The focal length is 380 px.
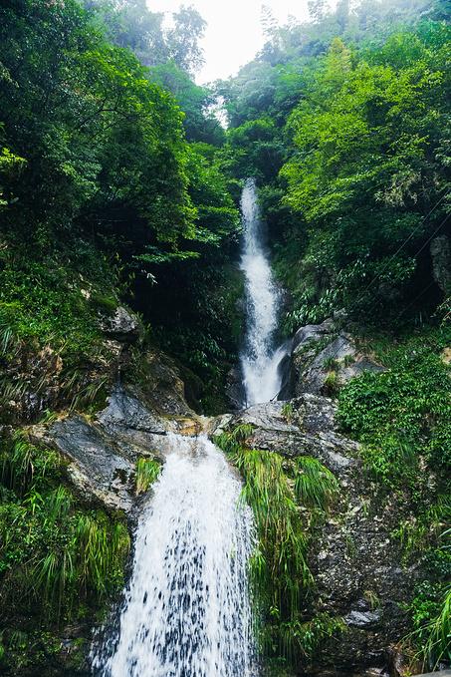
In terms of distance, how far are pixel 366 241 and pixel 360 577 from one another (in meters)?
7.19

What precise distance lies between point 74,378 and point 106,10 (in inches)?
334

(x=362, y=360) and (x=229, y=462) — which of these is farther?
(x=362, y=360)

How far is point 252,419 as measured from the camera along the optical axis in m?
6.88

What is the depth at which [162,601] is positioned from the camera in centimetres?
458

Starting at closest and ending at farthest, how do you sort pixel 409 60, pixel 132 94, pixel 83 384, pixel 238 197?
pixel 83 384 < pixel 132 94 < pixel 409 60 < pixel 238 197

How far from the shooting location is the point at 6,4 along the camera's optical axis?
6.53 metres

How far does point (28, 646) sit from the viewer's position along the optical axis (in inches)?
157

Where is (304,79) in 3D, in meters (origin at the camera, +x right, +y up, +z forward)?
(4.12, 13.58, 19.94)

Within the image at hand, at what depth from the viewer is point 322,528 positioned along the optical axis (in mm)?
5180

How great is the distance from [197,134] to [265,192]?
20.6ft

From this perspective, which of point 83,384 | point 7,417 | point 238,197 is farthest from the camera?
point 238,197

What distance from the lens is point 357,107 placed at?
8.97 metres

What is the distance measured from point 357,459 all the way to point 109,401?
4278 millimetres

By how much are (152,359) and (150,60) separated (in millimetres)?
28563

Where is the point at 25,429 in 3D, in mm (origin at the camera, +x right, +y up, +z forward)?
(-2778, -1258, 5277)

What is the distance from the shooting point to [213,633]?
4477 mm

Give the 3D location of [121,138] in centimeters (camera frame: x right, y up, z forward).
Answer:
(-232, 449, 852)

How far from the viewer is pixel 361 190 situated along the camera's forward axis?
8781 mm

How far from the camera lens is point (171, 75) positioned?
21234 mm

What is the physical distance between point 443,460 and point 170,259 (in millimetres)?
8101

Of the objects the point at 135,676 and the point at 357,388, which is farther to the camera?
the point at 357,388

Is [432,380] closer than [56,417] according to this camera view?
No
